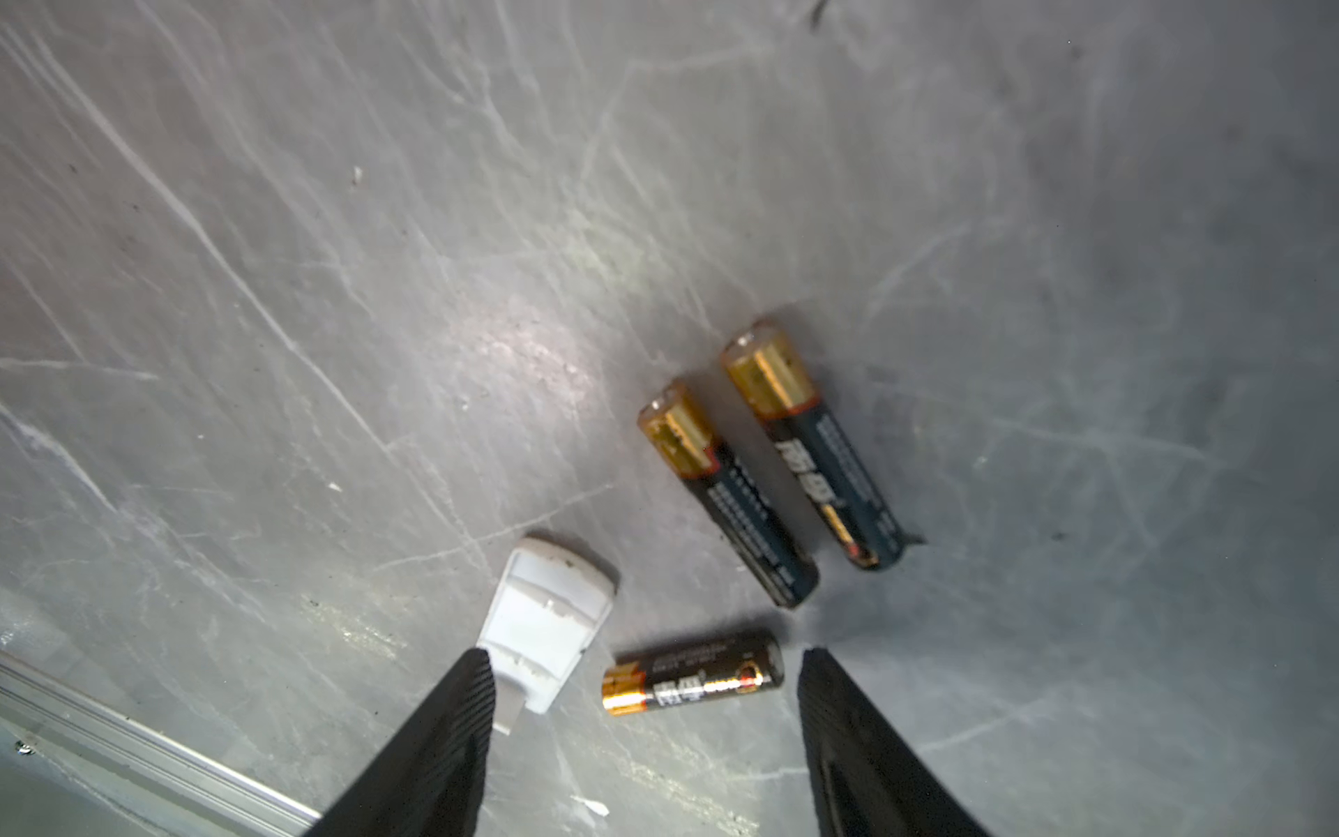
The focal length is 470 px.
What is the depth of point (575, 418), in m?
0.09
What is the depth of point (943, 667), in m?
0.10
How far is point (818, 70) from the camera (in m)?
0.06
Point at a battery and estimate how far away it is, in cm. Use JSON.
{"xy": [671, 420], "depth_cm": 7.5}
